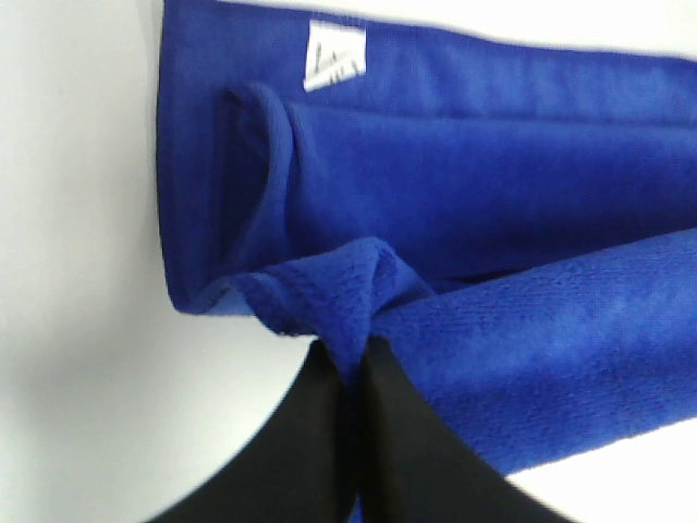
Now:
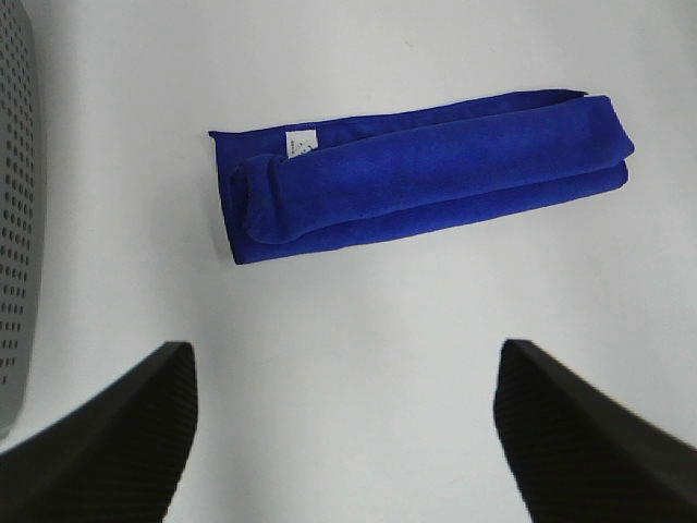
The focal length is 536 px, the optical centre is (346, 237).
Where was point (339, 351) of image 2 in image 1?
hidden
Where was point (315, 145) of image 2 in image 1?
[361, 67]
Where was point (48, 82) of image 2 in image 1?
out of view
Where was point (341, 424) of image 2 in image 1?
out of view
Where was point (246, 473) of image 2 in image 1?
out of view
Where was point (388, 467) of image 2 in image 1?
out of view
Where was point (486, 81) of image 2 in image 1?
[638, 30]
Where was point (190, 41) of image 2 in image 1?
out of view
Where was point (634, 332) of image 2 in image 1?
out of view
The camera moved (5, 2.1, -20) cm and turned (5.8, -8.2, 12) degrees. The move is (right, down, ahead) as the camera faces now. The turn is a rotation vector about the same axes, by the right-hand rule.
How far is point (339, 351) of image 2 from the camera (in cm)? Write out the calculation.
Same point in image 1: hidden, so can't triangulate
Depth by eye ≈ 40.8 cm
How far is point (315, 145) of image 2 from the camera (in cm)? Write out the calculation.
Same point in image 1: (361, 67)
Lens distortion: small
Corrected for the turn = (361, 67) rotated by (-5.8, 8.2, -12) degrees = (407, 116)
Disparity in x = 407 - 315 = 92 px
Pixels from centre = 407 - 346 = 61 px
Depth = (focal length * move right - pixels from centre * move ahead) / disparity = (536 * 5 - 61 * (-20)) / 92 = (2680 - (-1220)) / 92 = 3900 / 92 = 42.4 cm
